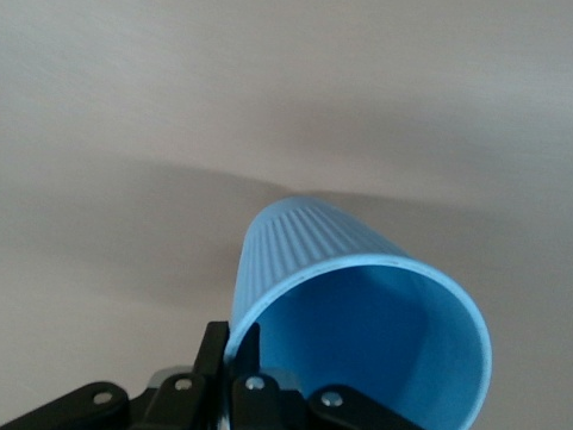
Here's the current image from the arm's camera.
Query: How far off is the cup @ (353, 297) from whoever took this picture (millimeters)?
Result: 236 mm.
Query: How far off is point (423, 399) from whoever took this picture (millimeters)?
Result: 167 mm.
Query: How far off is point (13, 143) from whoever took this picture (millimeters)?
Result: 237 mm.
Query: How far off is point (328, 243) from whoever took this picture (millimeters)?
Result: 147 mm.
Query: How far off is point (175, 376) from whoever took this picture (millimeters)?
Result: 124 mm.
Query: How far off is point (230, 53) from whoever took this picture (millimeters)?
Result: 230 mm.
